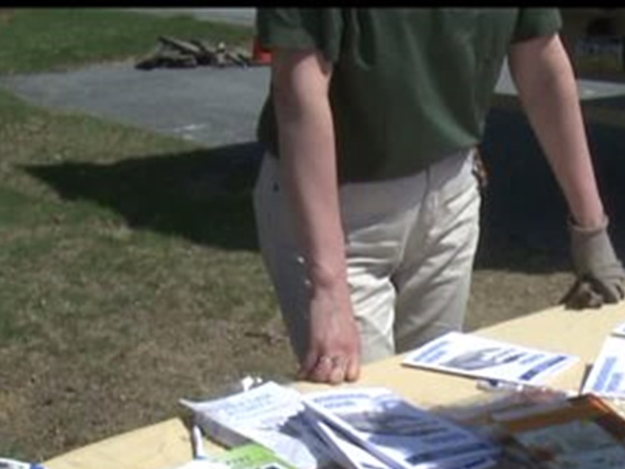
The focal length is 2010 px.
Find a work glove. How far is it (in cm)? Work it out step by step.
Position in the image: (594, 269)
Edge pixels: (588, 227), (598, 306)
Apparent span = √((598 - 588)² + (306 - 227)²) = 80 px
Physical span ≈ 11.7 cm
Distance from the camera = focal length × physical span / apparent span = 2010 × 11.7 / 80 = 294.0 cm
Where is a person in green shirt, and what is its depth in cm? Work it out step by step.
Position in the image: (403, 170)
Edge pixels: (302, 378), (483, 9)
Apparent span = √((483 - 302)² + (378 - 9)²) = 411 px
Physical span ≈ 59.2 cm
Distance from the camera = focal length × physical span / apparent span = 2010 × 59.2 / 411 = 289.5 cm
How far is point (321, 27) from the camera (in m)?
2.689
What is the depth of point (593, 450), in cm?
243.4
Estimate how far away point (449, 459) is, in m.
2.398
